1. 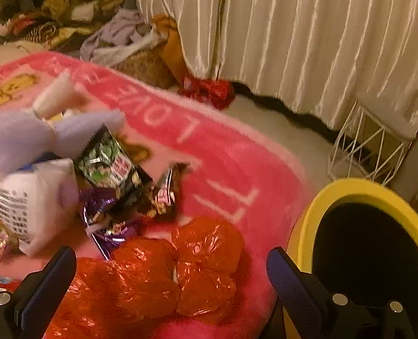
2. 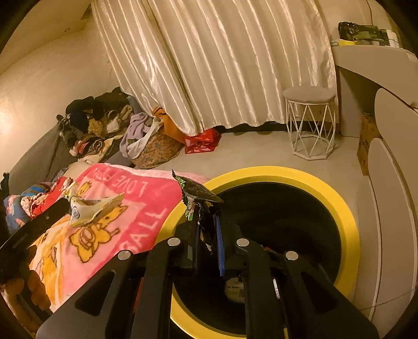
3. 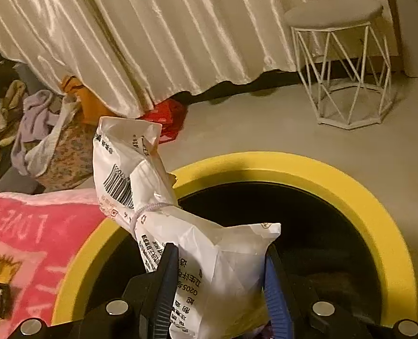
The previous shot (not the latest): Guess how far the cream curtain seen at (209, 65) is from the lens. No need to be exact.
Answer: Seen from the camera, the cream curtain seen at (209, 65) lies at a depth of 110 centimetres.
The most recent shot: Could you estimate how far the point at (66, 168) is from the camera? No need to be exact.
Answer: The camera sees the point at (66, 168) at a depth of 144 centimetres.
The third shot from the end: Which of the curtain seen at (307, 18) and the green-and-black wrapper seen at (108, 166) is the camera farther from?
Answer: Between the curtain seen at (307, 18) and the green-and-black wrapper seen at (108, 166), the more distant from the lens is the curtain.
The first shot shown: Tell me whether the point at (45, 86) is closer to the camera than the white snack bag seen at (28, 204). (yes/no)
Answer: No.
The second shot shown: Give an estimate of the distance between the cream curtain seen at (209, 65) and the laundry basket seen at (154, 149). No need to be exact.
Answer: The distance separating the cream curtain seen at (209, 65) and the laundry basket seen at (154, 149) is roughly 90 centimetres.
